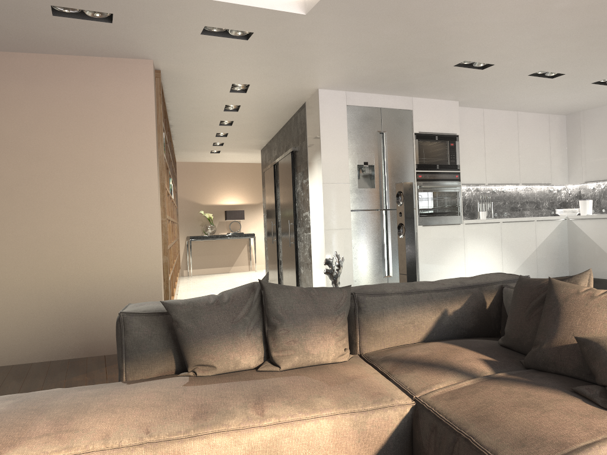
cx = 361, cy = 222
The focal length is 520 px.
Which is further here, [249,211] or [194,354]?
[249,211]

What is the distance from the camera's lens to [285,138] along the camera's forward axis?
7624 millimetres

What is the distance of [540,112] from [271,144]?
14.3 feet

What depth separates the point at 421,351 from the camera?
2368mm

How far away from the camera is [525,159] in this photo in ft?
24.3

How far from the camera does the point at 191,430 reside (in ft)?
5.45

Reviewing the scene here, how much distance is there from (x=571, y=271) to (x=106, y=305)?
5915 millimetres

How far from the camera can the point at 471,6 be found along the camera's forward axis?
362cm

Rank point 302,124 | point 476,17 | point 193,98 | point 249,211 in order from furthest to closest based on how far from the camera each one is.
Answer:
point 249,211 → point 302,124 → point 193,98 → point 476,17

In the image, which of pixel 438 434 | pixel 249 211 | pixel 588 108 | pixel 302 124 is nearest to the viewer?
pixel 438 434

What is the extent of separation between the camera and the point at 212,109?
6.50m

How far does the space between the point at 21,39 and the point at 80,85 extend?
516 millimetres

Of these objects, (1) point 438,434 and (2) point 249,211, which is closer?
(1) point 438,434

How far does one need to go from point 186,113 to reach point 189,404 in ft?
18.0

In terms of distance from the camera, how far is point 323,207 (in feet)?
18.7

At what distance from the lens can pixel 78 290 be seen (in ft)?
14.1

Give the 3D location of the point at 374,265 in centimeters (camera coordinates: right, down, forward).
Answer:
(15, 50, 596)

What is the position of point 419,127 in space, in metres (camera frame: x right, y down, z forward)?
(0.71, -1.15, 6.28)

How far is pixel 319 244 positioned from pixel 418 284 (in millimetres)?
3231

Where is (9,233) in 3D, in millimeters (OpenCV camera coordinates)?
(-2804, 86, 4158)

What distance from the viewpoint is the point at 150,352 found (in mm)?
2262

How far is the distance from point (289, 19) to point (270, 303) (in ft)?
7.71

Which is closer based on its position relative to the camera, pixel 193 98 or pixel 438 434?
pixel 438 434
